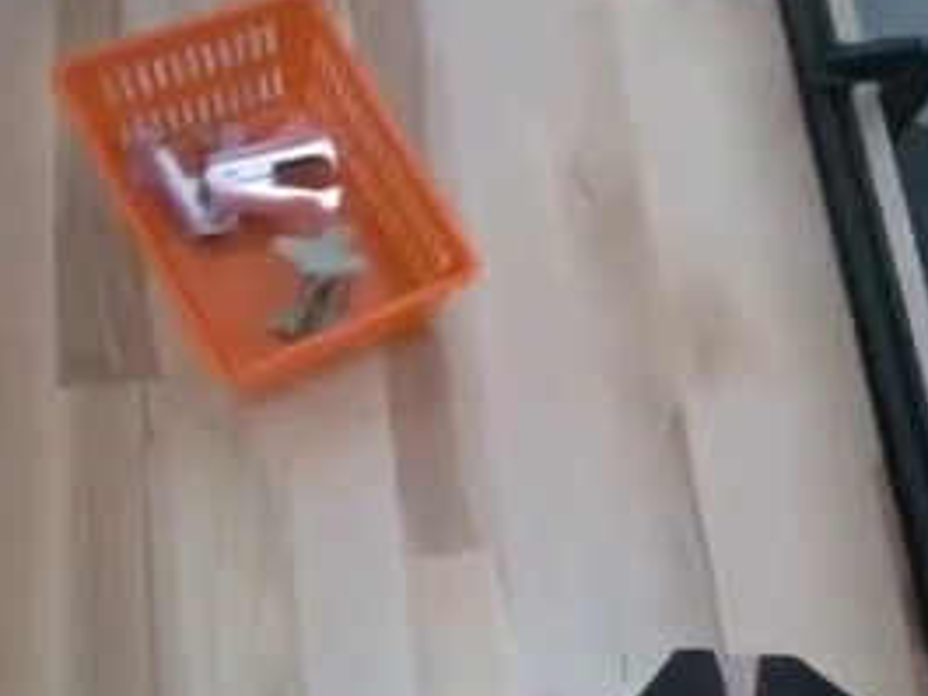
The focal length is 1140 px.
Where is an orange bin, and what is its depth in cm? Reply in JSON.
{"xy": [246, 68], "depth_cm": 49.2}
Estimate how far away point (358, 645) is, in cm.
45.6
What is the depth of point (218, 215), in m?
0.484
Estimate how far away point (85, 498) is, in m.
0.448
